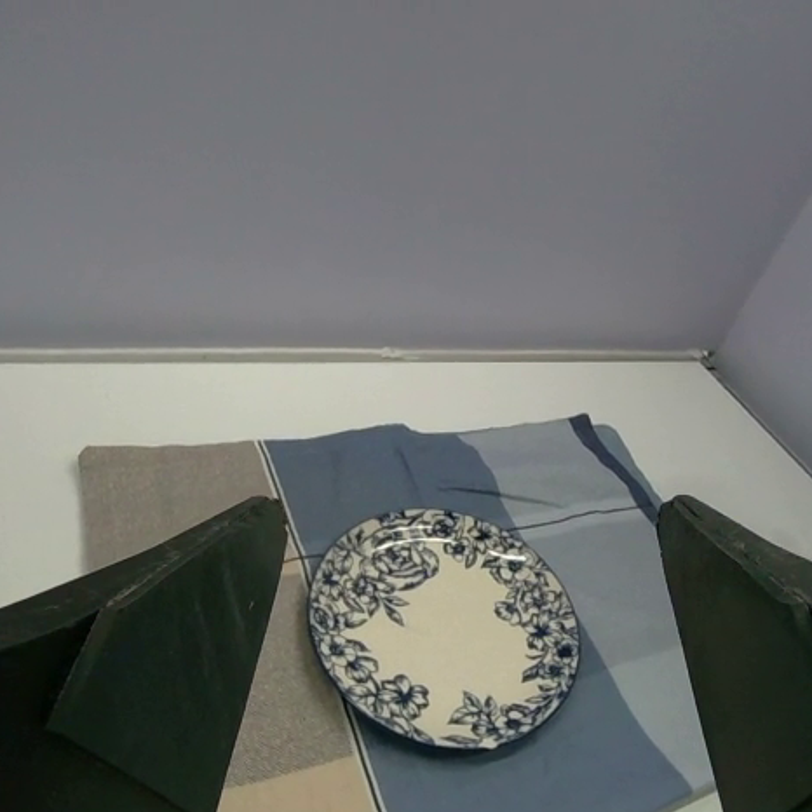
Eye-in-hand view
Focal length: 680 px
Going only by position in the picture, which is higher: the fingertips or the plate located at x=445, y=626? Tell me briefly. The fingertips are higher in the picture.
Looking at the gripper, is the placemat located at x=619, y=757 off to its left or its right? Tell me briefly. Right, that's it.
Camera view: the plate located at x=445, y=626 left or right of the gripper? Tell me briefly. Left for the plate.
